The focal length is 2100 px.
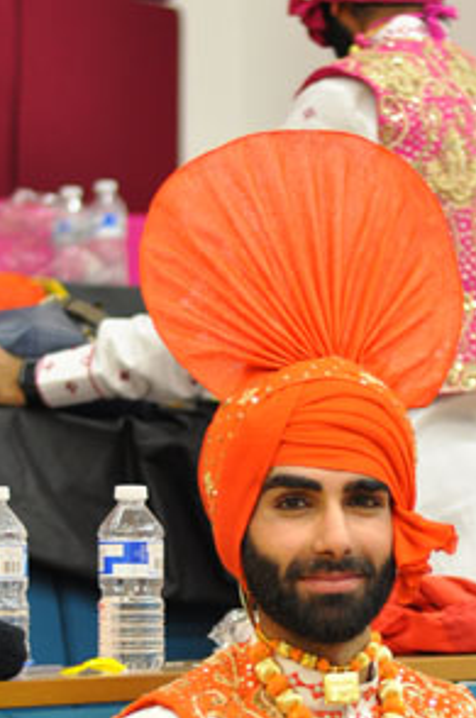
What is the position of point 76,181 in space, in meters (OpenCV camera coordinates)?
(-0.43, -0.47, 5.66)

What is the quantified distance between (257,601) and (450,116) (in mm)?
1155

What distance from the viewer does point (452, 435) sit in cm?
313

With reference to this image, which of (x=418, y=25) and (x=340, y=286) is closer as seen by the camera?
(x=340, y=286)

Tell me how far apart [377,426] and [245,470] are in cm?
14

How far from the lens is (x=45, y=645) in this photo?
3.07m

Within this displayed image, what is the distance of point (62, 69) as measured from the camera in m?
5.67

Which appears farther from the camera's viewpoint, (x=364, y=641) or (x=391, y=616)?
(x=391, y=616)

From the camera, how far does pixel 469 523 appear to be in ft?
10.2

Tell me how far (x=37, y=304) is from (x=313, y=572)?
191 centimetres

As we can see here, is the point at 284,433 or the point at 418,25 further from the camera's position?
the point at 418,25

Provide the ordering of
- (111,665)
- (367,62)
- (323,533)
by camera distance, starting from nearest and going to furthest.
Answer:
(323,533) < (111,665) < (367,62)

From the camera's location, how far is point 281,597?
6.89ft

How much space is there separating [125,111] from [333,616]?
3.83m

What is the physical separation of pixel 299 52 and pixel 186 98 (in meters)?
0.36

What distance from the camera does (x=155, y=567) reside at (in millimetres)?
2789

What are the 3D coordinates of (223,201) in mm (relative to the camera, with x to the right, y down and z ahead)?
(-16, -173, 2340)

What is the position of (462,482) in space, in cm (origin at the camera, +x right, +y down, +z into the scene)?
(33, 18, 311)

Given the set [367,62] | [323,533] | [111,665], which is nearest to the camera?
[323,533]

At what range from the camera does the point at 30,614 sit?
309cm

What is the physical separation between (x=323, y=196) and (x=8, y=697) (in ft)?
2.12

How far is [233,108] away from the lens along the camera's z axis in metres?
6.13

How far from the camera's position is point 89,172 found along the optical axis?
568cm
